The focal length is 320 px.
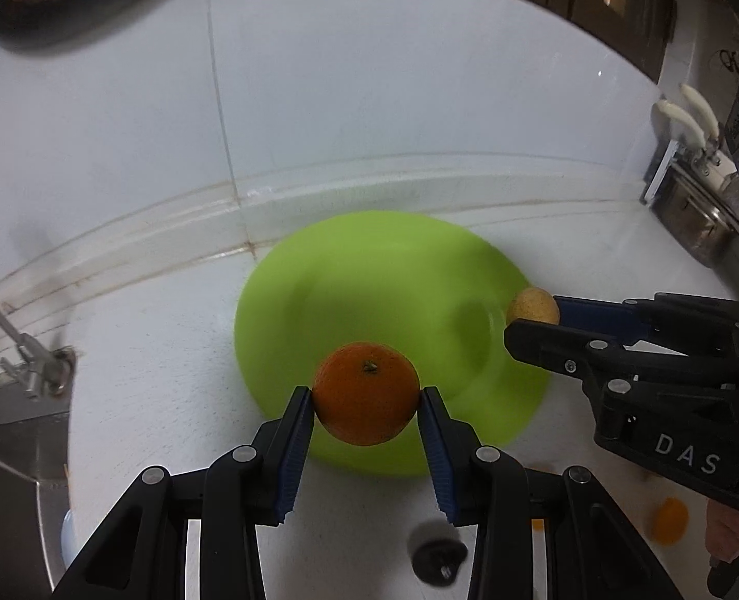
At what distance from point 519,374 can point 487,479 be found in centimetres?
14.1

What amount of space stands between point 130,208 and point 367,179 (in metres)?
0.22

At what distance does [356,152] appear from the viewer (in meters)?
0.26

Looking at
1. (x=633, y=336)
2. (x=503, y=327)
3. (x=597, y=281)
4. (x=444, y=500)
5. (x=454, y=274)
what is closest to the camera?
(x=444, y=500)

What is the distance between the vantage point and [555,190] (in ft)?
1.18

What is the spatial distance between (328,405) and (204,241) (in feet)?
0.72

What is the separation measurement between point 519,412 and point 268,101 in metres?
0.28

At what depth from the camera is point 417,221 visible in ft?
0.90

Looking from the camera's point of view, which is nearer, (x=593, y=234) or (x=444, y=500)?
(x=444, y=500)

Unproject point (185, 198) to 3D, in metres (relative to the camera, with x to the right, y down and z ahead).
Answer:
(-0.157, -0.089, 0.228)

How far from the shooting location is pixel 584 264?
0.964 feet

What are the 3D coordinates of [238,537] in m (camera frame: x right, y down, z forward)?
(-0.025, 0.045, 0.044)

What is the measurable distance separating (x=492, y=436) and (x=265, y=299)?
6.71 inches

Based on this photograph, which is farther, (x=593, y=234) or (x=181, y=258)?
(x=593, y=234)

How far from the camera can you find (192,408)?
0.17 meters

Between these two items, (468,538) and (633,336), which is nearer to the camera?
(633,336)

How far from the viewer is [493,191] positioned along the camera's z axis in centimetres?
32.9

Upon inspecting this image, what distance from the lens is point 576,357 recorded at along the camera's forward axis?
0.09 metres

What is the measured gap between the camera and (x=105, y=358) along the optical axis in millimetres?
189

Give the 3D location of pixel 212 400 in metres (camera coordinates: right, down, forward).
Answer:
(-0.102, 0.064, 0.179)

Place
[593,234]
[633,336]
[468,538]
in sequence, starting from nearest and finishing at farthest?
[633,336]
[468,538]
[593,234]

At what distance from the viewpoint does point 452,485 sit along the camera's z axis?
0.217ft

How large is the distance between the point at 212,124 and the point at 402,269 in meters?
0.19
